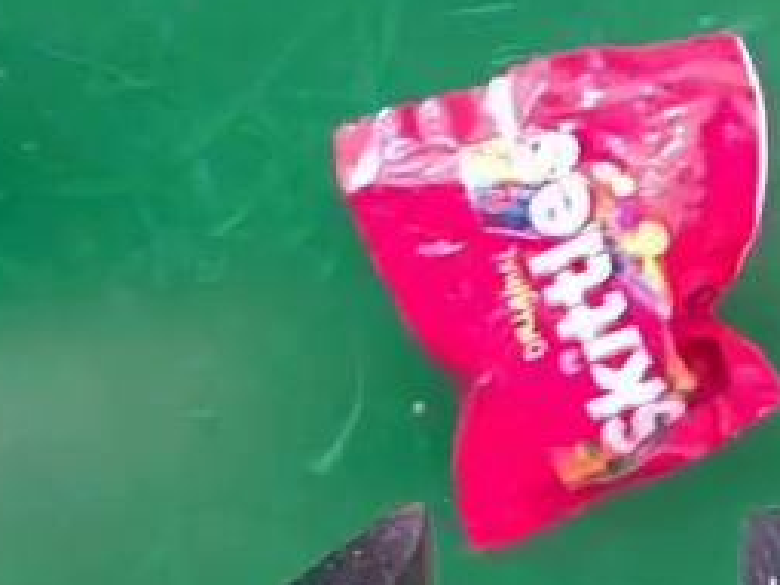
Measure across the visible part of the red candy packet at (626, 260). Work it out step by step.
Real size: about 5.7 cm
Opposite edges: (418, 337), (760, 212)
Size in the image = sqrt((760 - 418)^2 + (337 - 212)^2) = 364 px
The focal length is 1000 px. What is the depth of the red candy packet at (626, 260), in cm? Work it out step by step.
Distance from the camera = focal length * real size / size in the image = 1000 * 5.7 / 364 = 15.7 cm
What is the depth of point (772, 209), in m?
0.178
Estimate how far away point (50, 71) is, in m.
0.179
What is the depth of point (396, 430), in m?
0.188
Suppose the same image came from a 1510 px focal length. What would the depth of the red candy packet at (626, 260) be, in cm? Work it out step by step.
Distance from the camera = focal length * real size / size in the image = 1510 * 5.7 / 364 = 23.6 cm
